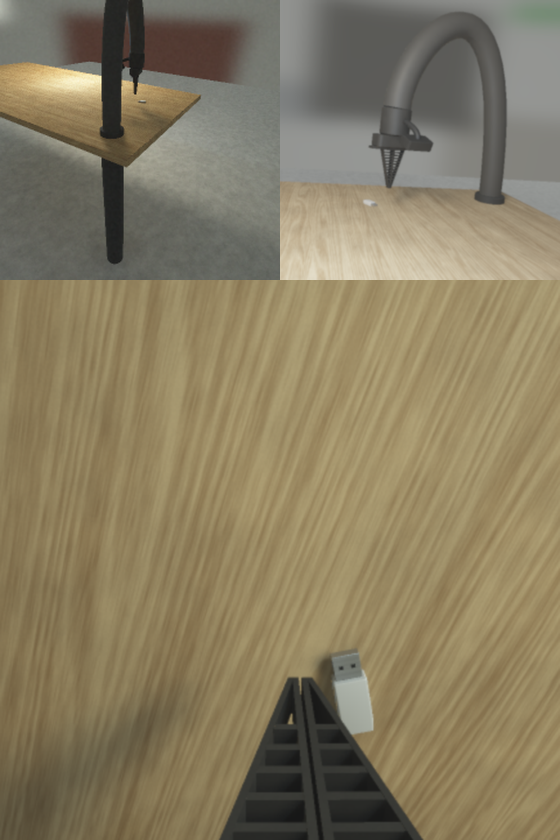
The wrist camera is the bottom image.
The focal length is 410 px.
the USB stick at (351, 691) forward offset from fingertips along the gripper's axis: 4.1 cm
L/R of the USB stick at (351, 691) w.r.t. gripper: Right
